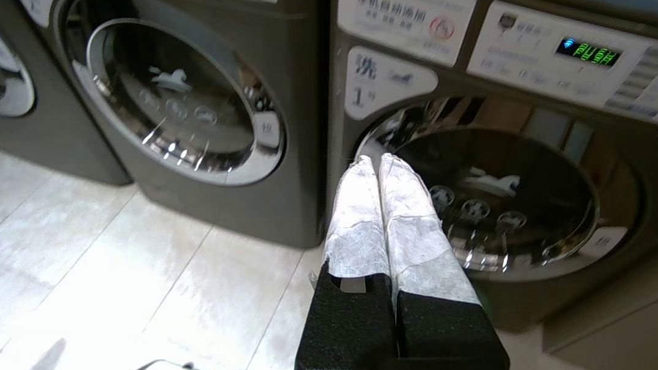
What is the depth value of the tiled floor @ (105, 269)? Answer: approx. 51.0 inches
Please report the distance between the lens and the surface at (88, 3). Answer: approx. 30.5 inches
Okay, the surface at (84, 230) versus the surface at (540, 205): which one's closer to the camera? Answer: the surface at (540, 205)
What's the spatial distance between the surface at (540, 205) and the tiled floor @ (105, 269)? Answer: approx. 50.1 inches
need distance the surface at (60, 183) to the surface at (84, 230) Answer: approx. 9.8 inches
